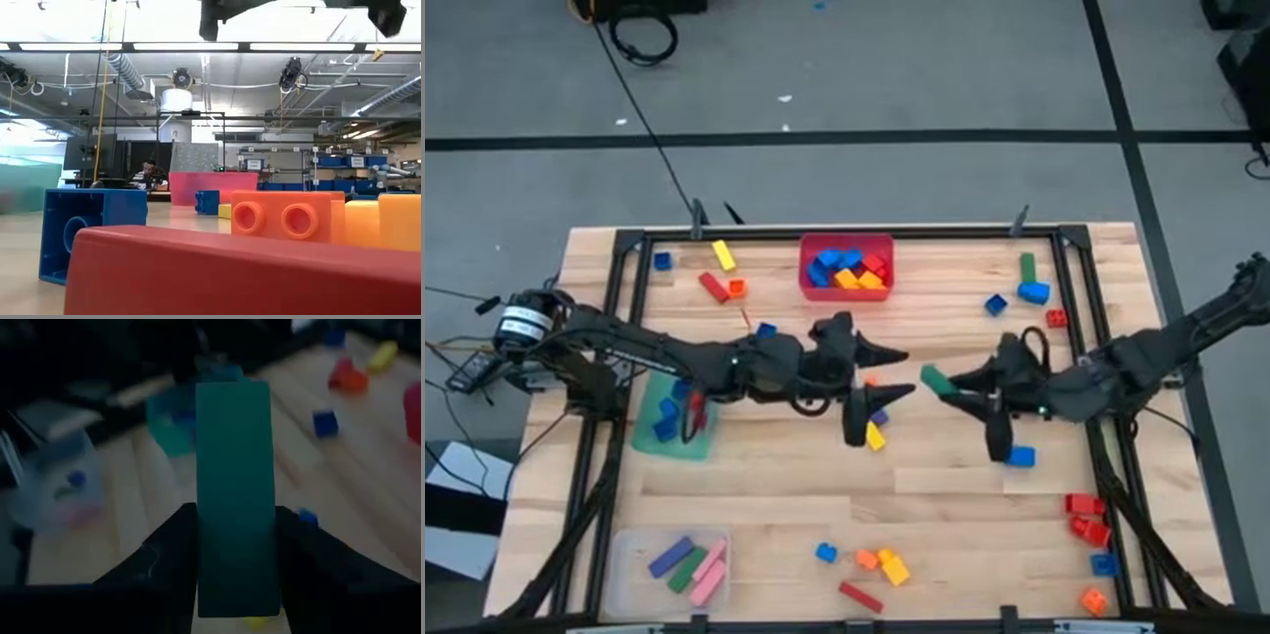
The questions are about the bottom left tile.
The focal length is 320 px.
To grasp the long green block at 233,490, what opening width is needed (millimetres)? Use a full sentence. The long green block at 233,490 is approximately 22 millimetres in width.
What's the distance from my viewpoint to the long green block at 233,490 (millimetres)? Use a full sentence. From the viewpoint of this photo, the long green block at 233,490 is 95 millimetres away.
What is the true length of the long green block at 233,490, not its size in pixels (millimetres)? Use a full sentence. Measured end to end, the long green block at 233,490 is approximately 70 millimetres.
